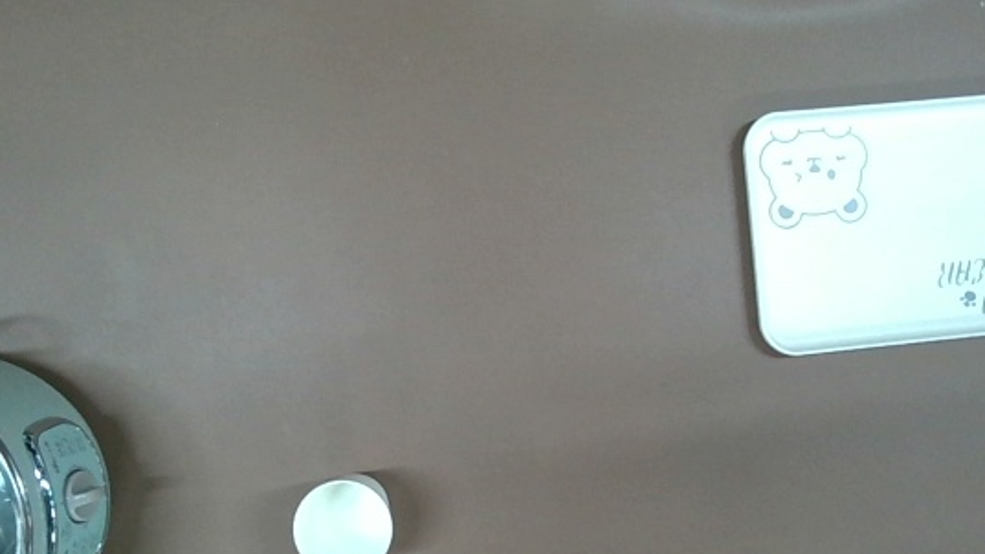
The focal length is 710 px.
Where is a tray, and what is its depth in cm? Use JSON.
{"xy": [907, 219], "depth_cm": 65.5}
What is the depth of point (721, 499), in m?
0.65
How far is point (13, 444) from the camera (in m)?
0.50
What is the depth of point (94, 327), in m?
0.62
